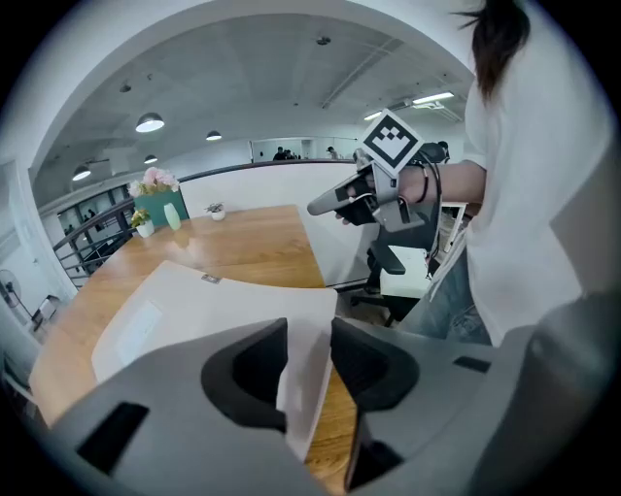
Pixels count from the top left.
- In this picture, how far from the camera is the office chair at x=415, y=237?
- 783 mm
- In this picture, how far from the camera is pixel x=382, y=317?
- 1048 mm
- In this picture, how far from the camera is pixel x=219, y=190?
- 640 mm
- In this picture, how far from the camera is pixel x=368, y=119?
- 4324 mm
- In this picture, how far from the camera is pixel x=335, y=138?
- 4519 mm
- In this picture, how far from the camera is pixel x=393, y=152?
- 145 mm
